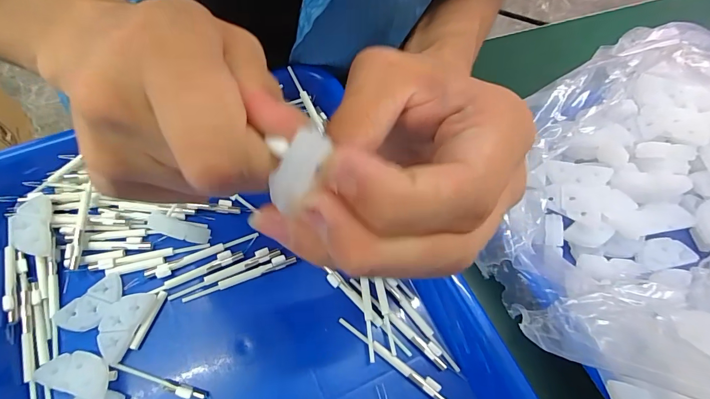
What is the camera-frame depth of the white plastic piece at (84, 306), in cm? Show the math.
Edges: (55, 325), (120, 277)
Real size across the view ≈ 4.6 cm
Size in the image = √((120 − 55)² + (325 − 277)²) = 81 px
Focal length ≈ 380 px
Distance = focal length × real size / size in the image = 380 × 4.6 / 81 = 21.6 cm
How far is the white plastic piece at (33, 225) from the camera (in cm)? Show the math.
Edges: (38, 193), (38, 257)
Real size across the view ≈ 3.7 cm
Size in the image = 257 − 193 = 64 px
Distance = focal length × real size / size in the image = 380 × 3.7 / 64 = 22.0 cm
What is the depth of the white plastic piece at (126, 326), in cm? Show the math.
Edges: (149, 292), (106, 363)
Real size across the view ≈ 4.6 cm
Size in the image = √((149 − 106)² + (363 − 292)²) = 83 px
Distance = focal length × real size / size in the image = 380 × 4.6 / 83 = 21.1 cm
